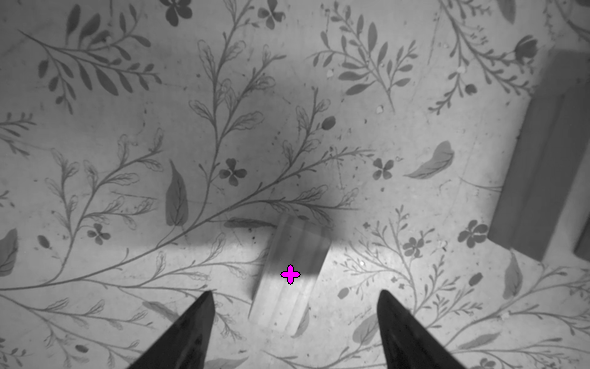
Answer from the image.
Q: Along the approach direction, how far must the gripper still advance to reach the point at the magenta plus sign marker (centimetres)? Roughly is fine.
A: 2
